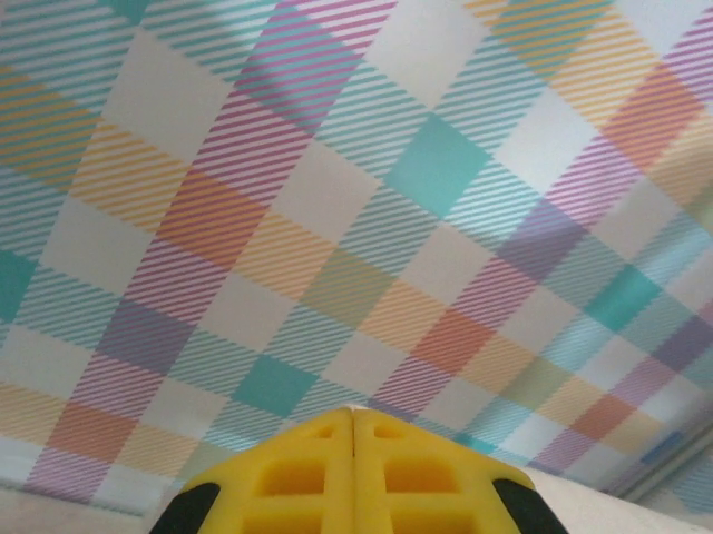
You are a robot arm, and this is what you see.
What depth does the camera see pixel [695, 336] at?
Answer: about 66.1 centimetres
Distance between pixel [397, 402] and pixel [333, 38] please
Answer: about 47.2 centimetres
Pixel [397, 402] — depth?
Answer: about 62.9 centimetres
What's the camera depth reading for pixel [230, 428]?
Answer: about 60.3 centimetres
